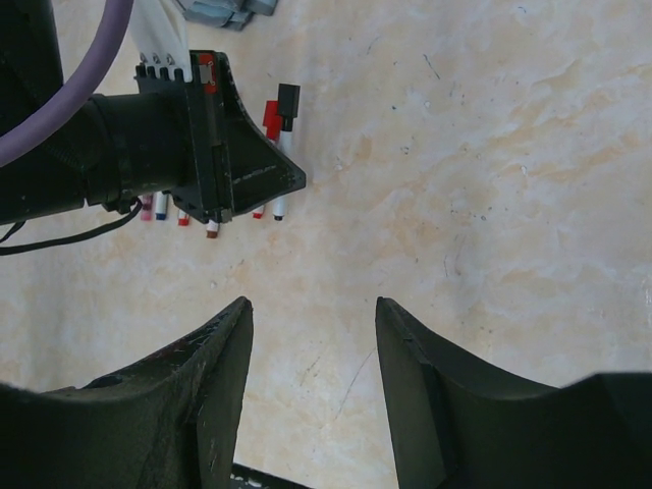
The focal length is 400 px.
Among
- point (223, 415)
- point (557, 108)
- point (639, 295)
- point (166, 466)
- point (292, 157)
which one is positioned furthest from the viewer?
point (292, 157)

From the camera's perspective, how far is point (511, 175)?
26.2 centimetres

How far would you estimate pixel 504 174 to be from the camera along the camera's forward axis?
0.264 m

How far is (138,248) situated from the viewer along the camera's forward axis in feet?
1.490

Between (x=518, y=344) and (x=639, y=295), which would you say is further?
(x=518, y=344)

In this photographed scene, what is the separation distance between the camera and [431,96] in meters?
0.291

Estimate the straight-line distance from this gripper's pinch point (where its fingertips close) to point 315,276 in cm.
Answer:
18.5

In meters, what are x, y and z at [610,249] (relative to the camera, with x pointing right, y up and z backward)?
(0.168, -0.001, -0.233)

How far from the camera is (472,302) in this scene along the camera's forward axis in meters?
0.271

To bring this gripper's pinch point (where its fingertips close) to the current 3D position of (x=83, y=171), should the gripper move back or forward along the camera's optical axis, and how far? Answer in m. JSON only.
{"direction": "forward", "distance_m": 0.044}

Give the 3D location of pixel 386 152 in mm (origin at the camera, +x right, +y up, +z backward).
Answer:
(47, 73, -307)

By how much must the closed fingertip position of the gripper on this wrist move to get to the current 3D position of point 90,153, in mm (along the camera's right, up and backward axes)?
(-111, 66, -44)

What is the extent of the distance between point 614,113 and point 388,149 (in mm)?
143

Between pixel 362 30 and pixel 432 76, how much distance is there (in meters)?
0.077

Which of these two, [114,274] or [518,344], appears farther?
[114,274]

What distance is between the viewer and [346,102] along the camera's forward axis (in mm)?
327

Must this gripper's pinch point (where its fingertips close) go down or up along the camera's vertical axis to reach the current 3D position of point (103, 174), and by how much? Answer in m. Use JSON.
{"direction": "up", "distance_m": 0.057}

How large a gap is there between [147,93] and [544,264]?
0.857 feet

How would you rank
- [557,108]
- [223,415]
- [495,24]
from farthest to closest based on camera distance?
[495,24]
[557,108]
[223,415]

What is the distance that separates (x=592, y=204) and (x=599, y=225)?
1.4 cm

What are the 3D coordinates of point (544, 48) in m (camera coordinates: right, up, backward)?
(0.142, 0.129, -0.256)

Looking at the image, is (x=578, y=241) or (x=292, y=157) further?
(x=292, y=157)

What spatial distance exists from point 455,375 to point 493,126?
0.780ft

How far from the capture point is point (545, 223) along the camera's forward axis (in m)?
0.251

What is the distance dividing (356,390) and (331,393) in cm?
2.3

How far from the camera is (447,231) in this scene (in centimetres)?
28.2

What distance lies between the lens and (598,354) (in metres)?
0.234
